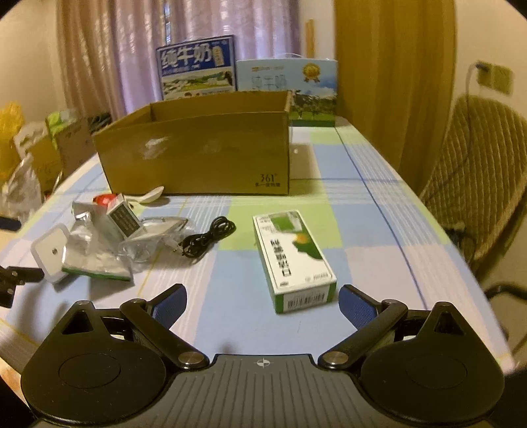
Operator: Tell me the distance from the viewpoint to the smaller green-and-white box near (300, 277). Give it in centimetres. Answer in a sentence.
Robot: The distance between the lens and the smaller green-and-white box near (300, 277) is 20.9 centimeters.
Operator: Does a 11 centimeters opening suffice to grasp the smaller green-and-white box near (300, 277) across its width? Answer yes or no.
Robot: Yes.
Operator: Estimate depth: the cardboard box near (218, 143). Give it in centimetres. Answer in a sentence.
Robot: The picture puts the cardboard box near (218, 143) at a depth of 33.1 centimeters.
